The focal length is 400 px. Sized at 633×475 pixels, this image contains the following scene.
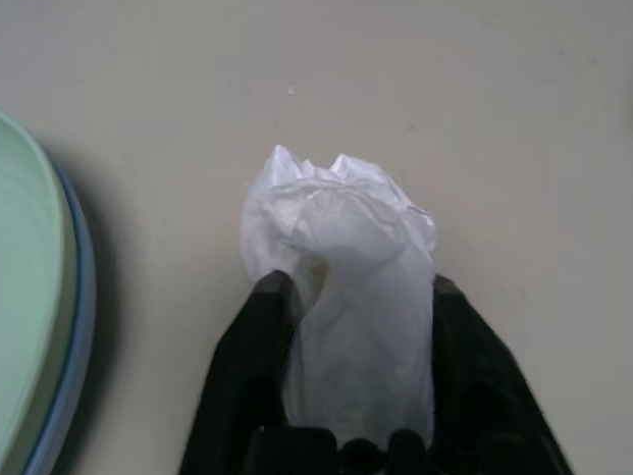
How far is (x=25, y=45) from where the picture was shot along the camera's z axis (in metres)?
0.21

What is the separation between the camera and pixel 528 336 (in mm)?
112

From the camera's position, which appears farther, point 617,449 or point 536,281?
point 536,281

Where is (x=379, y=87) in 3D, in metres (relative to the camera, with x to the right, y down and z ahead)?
(0.025, -0.060, 0.160)

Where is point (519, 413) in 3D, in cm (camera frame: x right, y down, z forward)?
(3.4, 3.0, 6.7)

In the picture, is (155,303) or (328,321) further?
(155,303)

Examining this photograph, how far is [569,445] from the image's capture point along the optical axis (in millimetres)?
99

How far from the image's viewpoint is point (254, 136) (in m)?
0.16

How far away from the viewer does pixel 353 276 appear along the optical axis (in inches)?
3.64

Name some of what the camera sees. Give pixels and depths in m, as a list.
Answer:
- crumpled white tissue (338,255): 0.093 m

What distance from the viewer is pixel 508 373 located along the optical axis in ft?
0.25

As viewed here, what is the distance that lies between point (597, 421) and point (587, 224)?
0.06 metres

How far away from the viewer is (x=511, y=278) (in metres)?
0.12

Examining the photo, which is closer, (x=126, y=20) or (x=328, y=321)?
(x=328, y=321)

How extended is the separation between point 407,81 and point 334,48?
37 millimetres

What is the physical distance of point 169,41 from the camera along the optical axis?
0.19 m

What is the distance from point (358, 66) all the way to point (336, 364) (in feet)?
0.42

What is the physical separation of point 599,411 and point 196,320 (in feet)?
0.38
